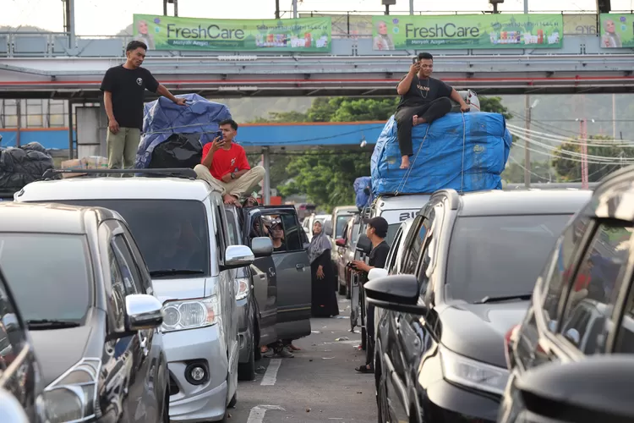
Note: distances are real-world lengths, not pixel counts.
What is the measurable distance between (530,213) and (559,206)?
199 millimetres

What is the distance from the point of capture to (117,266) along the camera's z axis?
5508 millimetres

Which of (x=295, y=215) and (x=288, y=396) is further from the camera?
(x=295, y=215)

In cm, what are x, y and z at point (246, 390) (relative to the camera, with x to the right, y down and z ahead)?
(-70, 178, 1086)

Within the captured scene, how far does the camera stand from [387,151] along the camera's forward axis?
13.7 meters

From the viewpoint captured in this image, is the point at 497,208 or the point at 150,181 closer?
the point at 497,208

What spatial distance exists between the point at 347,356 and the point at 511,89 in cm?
2274

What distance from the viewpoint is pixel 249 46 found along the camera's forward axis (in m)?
39.3

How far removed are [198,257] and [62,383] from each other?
13.8 ft

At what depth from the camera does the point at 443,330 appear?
478 centimetres

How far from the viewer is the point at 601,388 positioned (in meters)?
1.73

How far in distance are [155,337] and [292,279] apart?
7.99 metres

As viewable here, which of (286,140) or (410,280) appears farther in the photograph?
(286,140)

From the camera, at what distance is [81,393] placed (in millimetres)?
4188

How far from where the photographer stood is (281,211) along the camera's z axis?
1502cm

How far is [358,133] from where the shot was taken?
5347 cm

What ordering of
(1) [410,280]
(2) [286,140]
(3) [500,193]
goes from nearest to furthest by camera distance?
(1) [410,280] → (3) [500,193] → (2) [286,140]

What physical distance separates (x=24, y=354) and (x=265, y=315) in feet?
30.8

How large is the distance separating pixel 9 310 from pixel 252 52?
36292mm

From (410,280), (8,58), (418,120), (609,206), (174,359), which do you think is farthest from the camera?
(8,58)

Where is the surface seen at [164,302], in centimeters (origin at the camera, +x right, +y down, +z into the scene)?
(-110, 65, 784)

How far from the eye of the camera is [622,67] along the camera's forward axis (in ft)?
113

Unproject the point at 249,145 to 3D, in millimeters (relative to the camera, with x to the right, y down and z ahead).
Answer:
(-3177, -3137, 51594)
